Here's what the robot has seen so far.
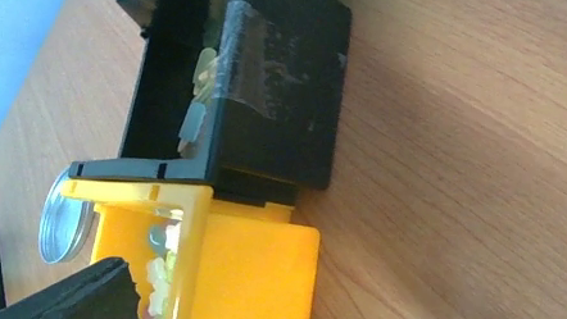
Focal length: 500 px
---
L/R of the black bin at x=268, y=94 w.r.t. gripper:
left
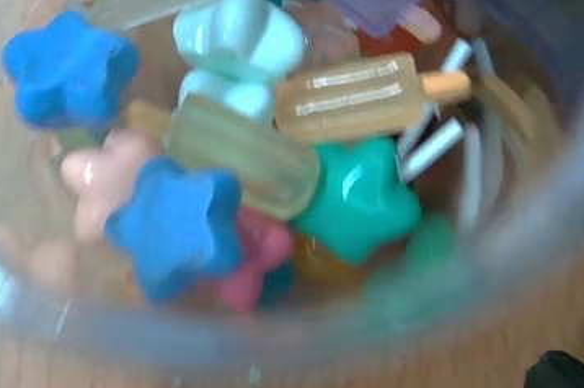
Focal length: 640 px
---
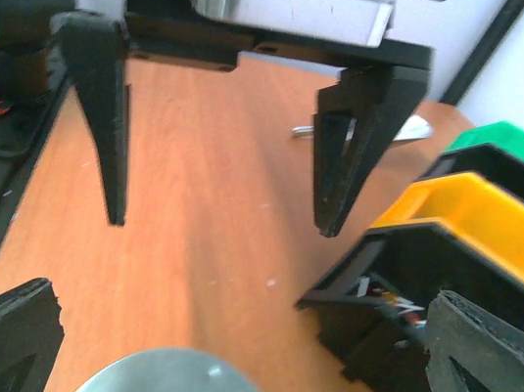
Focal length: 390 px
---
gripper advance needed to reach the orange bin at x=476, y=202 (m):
0.266
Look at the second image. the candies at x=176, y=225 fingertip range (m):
0.026
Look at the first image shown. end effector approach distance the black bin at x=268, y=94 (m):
0.136
